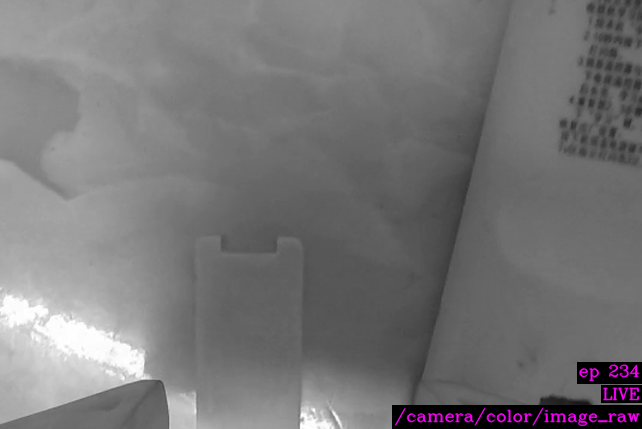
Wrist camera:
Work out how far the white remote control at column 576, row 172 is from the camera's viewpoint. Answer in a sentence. It's about 9 cm away.
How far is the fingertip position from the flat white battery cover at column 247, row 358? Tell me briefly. Estimated at 2 cm.
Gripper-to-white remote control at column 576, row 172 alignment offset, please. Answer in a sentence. You'd go 5 cm right and 4 cm up.
